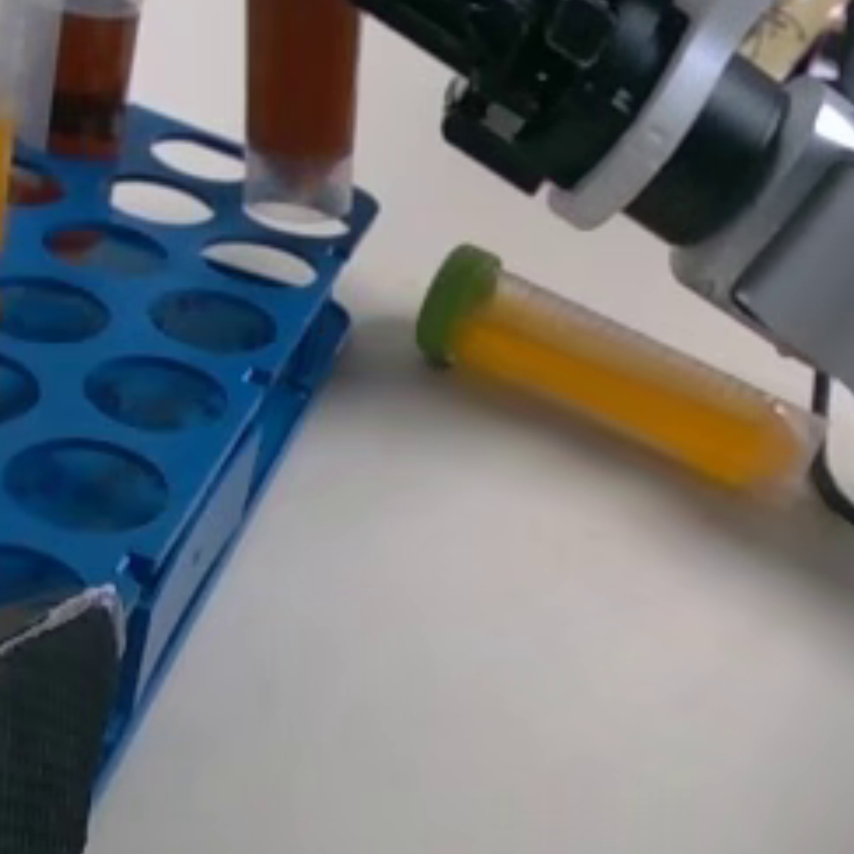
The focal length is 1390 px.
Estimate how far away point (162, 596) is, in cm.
24.0
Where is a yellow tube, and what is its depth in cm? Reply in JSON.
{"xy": [614, 365], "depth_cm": 38.3}
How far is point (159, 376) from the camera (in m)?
0.280
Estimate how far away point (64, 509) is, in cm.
24.3
